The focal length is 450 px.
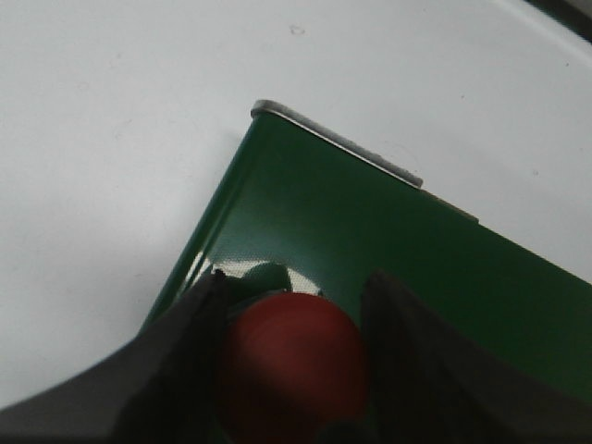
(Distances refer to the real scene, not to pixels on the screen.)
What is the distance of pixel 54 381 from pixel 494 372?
0.213 m

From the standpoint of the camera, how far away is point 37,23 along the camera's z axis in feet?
0.800

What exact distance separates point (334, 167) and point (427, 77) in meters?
0.139

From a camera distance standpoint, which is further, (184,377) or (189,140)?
(189,140)

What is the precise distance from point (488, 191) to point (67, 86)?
0.835 feet

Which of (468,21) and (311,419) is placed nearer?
(311,419)

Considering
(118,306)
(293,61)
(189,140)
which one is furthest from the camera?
(293,61)

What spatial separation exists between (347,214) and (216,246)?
56 millimetres

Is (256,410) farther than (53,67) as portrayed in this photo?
No

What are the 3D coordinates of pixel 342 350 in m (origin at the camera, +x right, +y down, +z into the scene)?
(0.011, 0.036, 0.109)

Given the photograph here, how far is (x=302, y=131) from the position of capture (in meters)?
0.193

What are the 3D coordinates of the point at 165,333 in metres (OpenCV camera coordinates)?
(-0.026, 0.026, 0.089)

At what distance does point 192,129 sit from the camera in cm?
25.4

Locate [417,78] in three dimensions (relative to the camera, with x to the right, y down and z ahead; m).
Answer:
(0.078, -0.079, 0.293)

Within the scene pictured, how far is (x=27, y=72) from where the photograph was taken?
0.782 feet

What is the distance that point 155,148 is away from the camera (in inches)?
9.73

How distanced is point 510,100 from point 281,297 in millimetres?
257

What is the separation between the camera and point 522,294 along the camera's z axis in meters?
0.205

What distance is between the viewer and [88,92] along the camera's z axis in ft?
0.800

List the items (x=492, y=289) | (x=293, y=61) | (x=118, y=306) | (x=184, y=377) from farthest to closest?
(x=293, y=61)
(x=118, y=306)
(x=492, y=289)
(x=184, y=377)

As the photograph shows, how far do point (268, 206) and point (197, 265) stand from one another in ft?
0.119

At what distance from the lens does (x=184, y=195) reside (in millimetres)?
247

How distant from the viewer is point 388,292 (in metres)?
0.111
